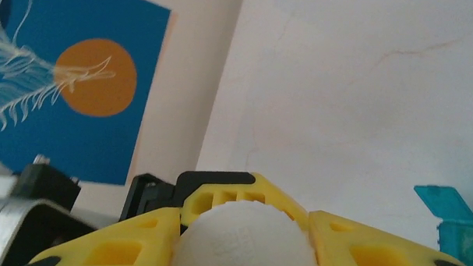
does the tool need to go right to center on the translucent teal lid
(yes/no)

Yes.

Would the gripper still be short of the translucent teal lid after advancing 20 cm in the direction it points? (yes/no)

No.

